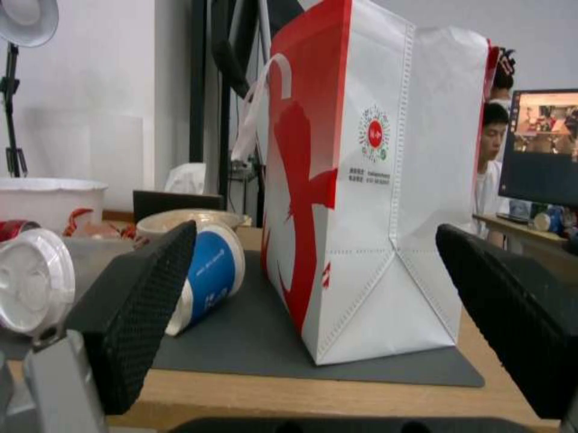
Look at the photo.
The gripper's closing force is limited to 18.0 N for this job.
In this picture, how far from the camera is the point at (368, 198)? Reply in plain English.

29.2 cm.

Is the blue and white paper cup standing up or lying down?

Lying on its side

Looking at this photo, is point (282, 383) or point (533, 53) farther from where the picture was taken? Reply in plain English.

Looks like point (533, 53).

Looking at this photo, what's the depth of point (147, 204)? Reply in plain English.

Point (147, 204) sits about 75.2 cm away.

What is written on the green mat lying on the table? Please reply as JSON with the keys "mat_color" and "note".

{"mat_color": "dark grey", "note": "The mat is dark grey, not green, and no writing can be seen on it."}

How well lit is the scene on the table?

It is fairly evenly lit, with the tabletop items clearly visible.

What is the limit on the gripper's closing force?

18.0 N

